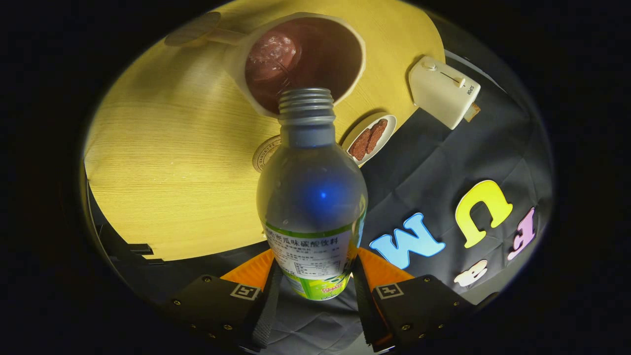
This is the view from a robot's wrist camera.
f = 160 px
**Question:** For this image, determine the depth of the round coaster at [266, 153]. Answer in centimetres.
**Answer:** The range from the camera to the round coaster at [266, 153] is 27.0 cm.

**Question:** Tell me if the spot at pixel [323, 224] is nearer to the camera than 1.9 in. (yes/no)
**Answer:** No.

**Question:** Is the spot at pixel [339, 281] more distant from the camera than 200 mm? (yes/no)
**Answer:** No.

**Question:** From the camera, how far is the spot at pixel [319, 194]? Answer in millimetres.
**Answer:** The camera sees the spot at pixel [319, 194] at a depth of 70 mm.

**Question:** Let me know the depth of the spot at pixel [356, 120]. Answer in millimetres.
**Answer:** The camera sees the spot at pixel [356, 120] at a depth of 354 mm.

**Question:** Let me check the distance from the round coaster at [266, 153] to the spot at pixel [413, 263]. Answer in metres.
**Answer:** The straight-line distance between the round coaster at [266, 153] and the spot at pixel [413, 263] is 0.836 m.

